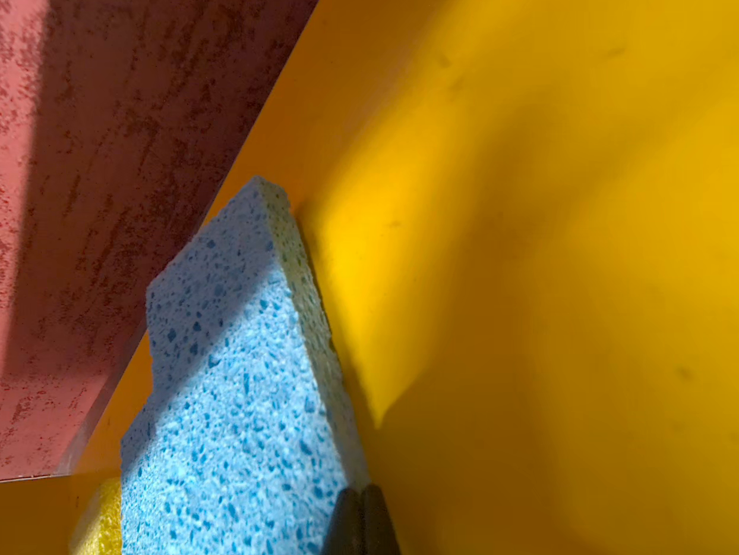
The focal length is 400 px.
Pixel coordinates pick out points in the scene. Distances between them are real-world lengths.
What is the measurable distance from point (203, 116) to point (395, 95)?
17.5cm

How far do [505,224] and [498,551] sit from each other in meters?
0.062

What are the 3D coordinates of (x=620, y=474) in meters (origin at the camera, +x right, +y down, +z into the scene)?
(0.041, 0.030, 0.067)

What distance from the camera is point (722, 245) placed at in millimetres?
63

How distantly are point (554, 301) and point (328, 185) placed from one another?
0.281ft

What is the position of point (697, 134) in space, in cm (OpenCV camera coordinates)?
(5.3, -2.1, 6.8)

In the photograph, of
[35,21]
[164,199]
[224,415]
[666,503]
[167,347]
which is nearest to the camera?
[666,503]

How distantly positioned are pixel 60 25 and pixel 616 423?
10.39 inches

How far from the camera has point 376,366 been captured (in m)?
0.106

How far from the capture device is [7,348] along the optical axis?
1.098 ft

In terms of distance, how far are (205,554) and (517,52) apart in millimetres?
149

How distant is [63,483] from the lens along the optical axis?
12.95 inches

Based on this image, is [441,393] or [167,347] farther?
[167,347]

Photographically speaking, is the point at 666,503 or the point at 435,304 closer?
the point at 666,503

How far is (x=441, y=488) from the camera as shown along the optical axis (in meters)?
0.088

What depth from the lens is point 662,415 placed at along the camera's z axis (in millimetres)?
65

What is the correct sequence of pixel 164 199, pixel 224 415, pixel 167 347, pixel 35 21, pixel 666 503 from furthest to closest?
pixel 164 199
pixel 35 21
pixel 167 347
pixel 224 415
pixel 666 503

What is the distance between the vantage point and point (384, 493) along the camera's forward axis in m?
0.098

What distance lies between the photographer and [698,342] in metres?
0.063

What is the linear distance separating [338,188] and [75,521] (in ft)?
1.164

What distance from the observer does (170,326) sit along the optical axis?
0.156 metres

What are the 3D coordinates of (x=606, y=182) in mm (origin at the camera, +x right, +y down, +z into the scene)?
(43, -16, 76)

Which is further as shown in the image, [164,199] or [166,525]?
[164,199]
